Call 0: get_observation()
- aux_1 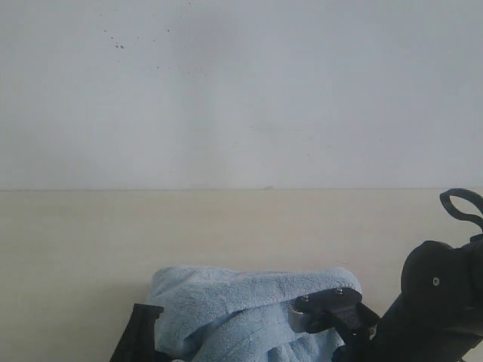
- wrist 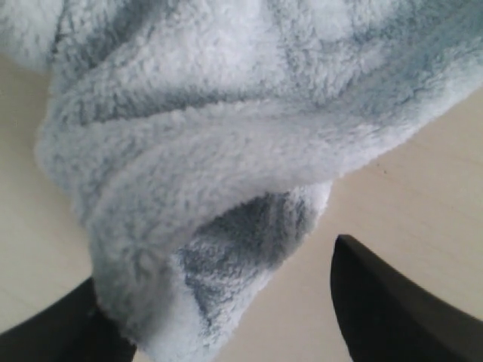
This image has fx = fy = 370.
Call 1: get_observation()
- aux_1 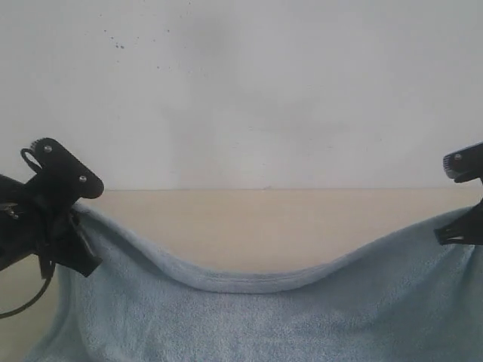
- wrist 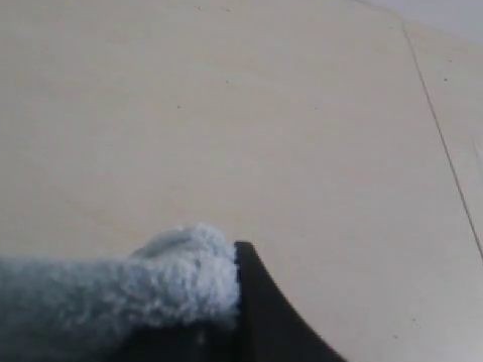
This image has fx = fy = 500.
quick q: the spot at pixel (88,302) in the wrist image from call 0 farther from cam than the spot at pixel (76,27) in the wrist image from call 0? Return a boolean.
false
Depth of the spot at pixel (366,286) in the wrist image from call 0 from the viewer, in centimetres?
about 8.7 cm
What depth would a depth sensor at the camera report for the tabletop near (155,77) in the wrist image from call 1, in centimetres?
about 31.6 cm
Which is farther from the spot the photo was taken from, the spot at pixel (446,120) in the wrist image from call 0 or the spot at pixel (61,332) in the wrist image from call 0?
the spot at pixel (446,120) in the wrist image from call 0
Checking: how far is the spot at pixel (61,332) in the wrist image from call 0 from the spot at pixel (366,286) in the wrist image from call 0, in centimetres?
about 6.5 cm
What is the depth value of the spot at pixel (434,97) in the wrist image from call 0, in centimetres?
about 10.7 cm
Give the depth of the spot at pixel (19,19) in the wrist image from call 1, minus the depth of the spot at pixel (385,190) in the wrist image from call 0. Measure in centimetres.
15.9 cm
